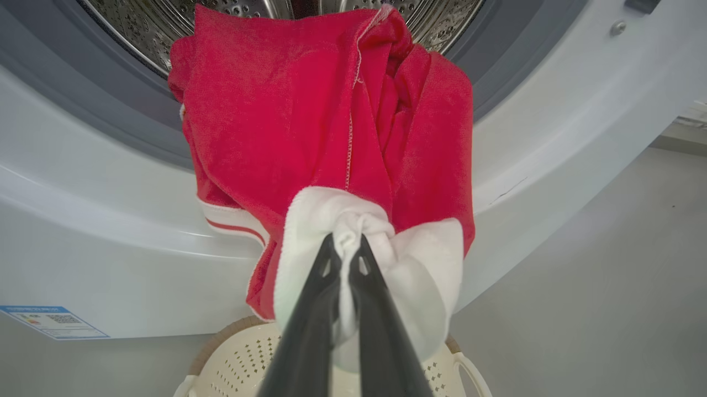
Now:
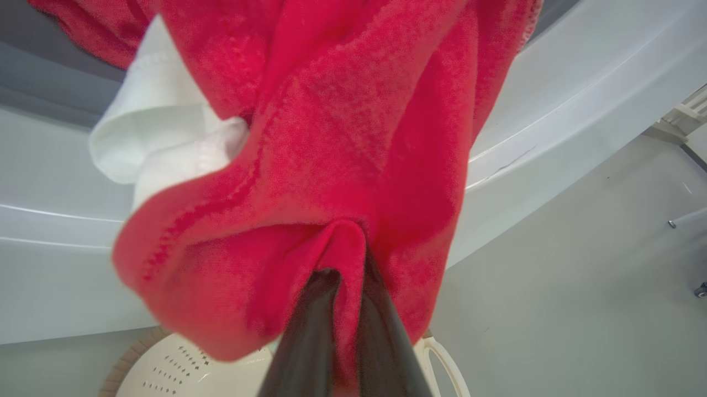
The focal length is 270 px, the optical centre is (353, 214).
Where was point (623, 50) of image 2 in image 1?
[572, 93]
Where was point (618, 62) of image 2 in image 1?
[571, 101]
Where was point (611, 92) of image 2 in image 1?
[570, 123]
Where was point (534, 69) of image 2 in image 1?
[501, 113]
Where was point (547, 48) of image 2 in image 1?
[506, 99]
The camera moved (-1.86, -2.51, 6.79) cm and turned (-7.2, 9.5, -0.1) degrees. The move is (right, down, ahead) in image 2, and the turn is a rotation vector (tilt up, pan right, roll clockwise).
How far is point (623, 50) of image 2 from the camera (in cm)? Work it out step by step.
In image 1: (572, 93)
Lens distortion: too large to triangulate
Estimated depth: about 14.0 cm
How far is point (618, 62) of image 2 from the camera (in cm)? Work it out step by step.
In image 1: (571, 101)
Lens distortion: too large to triangulate
Estimated depth: about 14.5 cm
